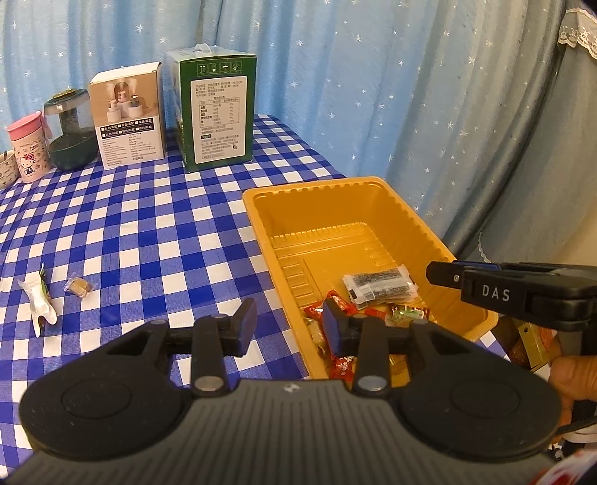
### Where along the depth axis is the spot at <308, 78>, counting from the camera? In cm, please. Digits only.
70.5

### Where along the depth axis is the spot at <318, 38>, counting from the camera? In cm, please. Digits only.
61.7

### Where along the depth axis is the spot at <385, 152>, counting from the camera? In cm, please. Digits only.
95.3

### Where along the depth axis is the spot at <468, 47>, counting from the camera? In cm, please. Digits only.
60.3

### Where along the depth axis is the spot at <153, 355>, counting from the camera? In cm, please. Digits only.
6.9

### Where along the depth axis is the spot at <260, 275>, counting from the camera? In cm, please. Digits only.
32.7

